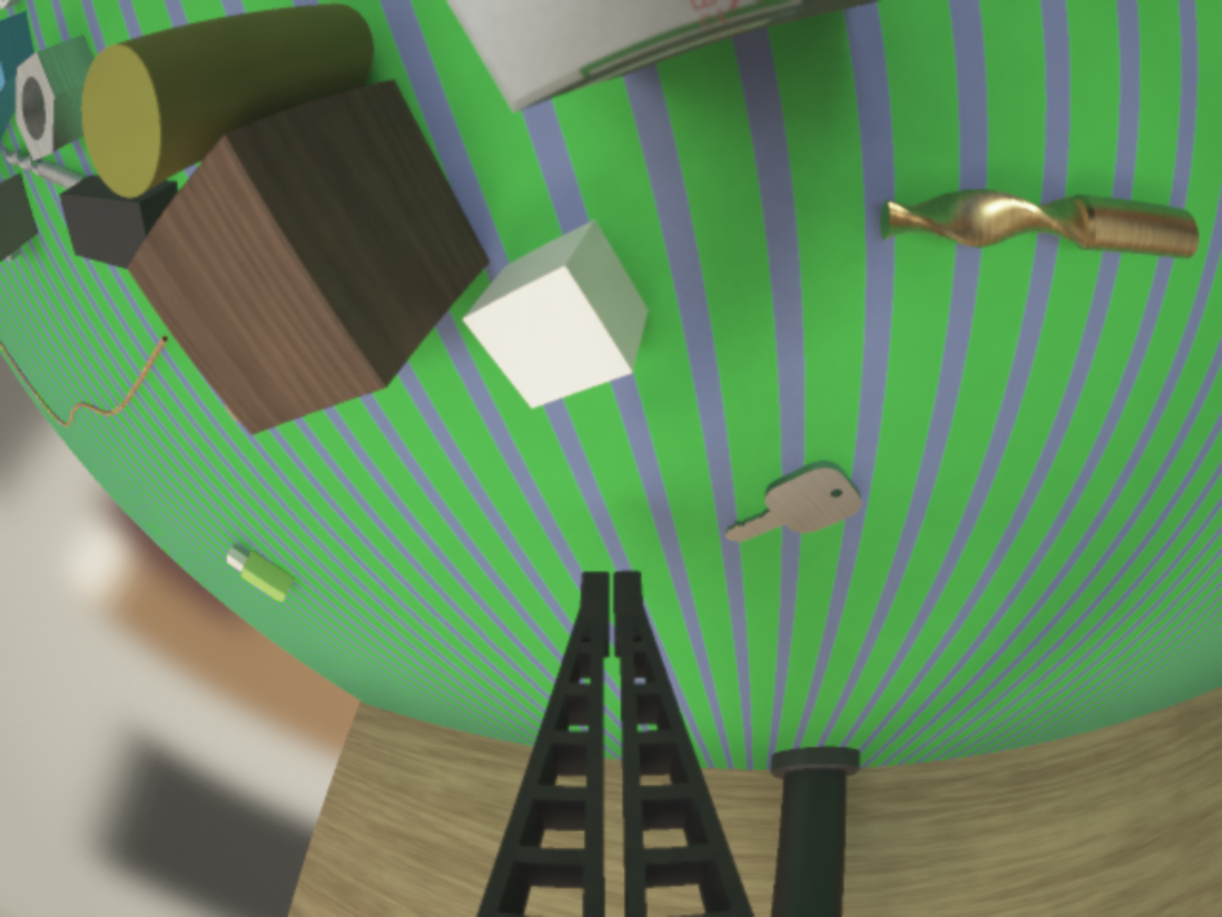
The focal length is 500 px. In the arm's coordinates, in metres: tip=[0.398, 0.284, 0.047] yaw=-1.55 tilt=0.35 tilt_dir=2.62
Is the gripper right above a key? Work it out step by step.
Key: at (802, 501)
Going straight down, the gripper lands at: (635, 464)
Gap right in the picture ≈ 0.054 m
Gap up in the picture ≈ -0.003 m
Picture right, in the arm's axes = (cos(yaw), sin(yaw)) = (cos(-1.55), sin(-1.55)) = (0.021, -1.000)
Picture up, in the arm's axes = (-sin(yaw), cos(yaw)) = (1.000, 0.021)
Move = gap right × picture right + gap up × picture up = 0.054 × (0.021, -1.000) + (-0.003) × (1.000, 0.021) = (-0.002, -0.054) m
New position = tip + move = (0.398, 0.284) + (-0.002, -0.054) = (0.396, 0.230) m
Length of the move = √((-0.002)² + (-0.054)²) = 0.054 m
Lined up (within 0.02 m)? 0.054 ≥ 0.02, so no
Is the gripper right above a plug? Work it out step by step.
Plug: at (260, 572)
Going straight down, the gripper lands at: (635, 464)
Gap right in the picture ≈ -0.251 m
Gap up in the picture ≈ -0.147 m
Picture right, in the arm's axes = (cos(yaw), sin(yaw)) = (cos(-1.55), sin(-1.55)) = (0.021, -1.000)
Picture up, in the arm's axes = (-sin(yaw), cos(yaw)) = (1.000, 0.021)
Move = gap right × picture right + gap up × picture up = -0.251 × (0.021, -1.000) + (-0.147) × (1.000, 0.021) = (-0.152, 0.248) m
New position = tip + move = (0.398, 0.284) + (-0.152, 0.248) = (0.246, 0.532) m
Length of the move = √((-0.152)² + 0.248²) = 0.291 m
Lined up (within 0.02 m)? 0.291 ≥ 0.02, so no
